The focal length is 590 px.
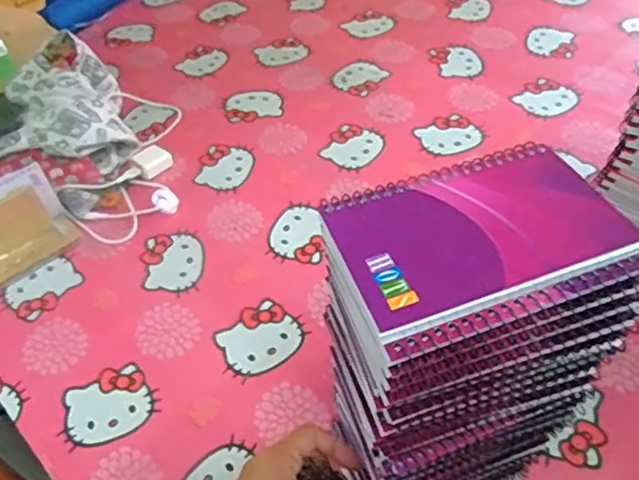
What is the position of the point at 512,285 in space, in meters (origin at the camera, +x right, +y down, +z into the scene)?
(0.084, 0.020, 0.260)

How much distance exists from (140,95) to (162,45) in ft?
0.435

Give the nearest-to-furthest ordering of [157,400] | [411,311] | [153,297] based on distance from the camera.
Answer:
[411,311]
[157,400]
[153,297]

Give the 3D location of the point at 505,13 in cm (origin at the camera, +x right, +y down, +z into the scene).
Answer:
(29.5, -35.9, 95.4)

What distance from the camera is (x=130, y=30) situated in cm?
100.1

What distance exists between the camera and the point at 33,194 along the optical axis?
25.43 inches

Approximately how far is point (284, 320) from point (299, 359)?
0.050 m

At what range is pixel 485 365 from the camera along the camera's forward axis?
11.01 inches

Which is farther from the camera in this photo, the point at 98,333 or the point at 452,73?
the point at 452,73

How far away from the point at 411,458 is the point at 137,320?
0.361 metres

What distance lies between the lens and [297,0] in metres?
1.035

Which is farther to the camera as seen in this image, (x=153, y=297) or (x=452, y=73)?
(x=452, y=73)

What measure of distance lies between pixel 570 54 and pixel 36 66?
733 mm

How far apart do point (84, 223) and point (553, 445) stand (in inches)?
21.37

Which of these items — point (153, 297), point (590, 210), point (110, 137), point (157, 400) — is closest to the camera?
point (590, 210)

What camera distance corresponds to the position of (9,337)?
59.7cm

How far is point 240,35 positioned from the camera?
3.144 feet

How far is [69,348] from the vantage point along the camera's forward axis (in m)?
0.583

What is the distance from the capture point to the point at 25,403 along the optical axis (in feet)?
1.784

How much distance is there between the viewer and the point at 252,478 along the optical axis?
1.183 ft

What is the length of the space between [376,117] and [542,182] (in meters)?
0.525

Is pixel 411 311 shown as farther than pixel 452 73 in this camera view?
No

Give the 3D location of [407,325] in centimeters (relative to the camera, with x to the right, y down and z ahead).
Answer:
(3.8, 3.7, 25.2)
